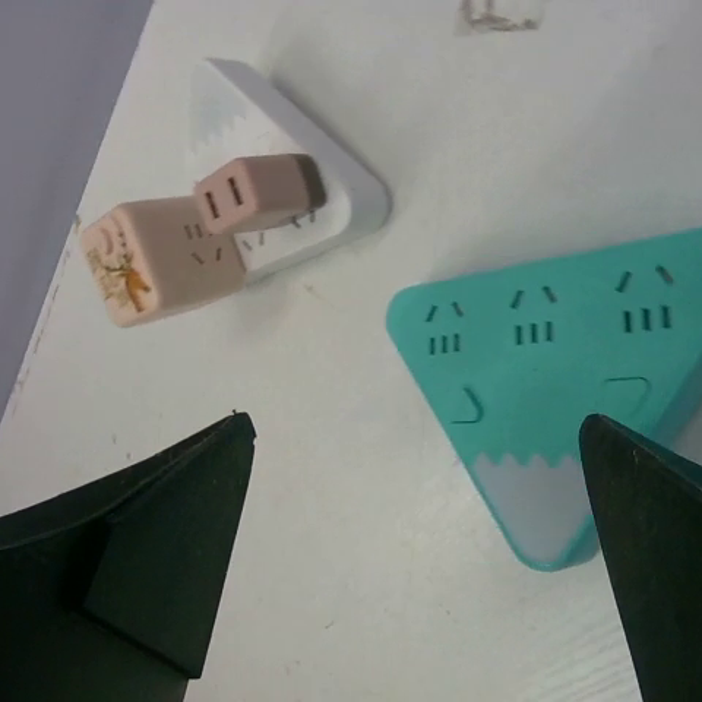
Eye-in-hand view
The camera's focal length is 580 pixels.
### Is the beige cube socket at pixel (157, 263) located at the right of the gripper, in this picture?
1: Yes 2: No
2: No

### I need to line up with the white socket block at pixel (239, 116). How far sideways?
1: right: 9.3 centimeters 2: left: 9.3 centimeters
2: left: 9.3 centimeters

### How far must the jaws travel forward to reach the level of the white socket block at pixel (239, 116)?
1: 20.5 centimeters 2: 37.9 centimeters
1: 20.5 centimeters

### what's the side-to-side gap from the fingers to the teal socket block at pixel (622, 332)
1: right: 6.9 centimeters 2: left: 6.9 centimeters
1: right: 6.9 centimeters

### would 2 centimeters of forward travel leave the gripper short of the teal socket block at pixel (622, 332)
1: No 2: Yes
2: Yes

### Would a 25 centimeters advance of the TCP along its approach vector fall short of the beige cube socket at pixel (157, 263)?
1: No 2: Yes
1: No

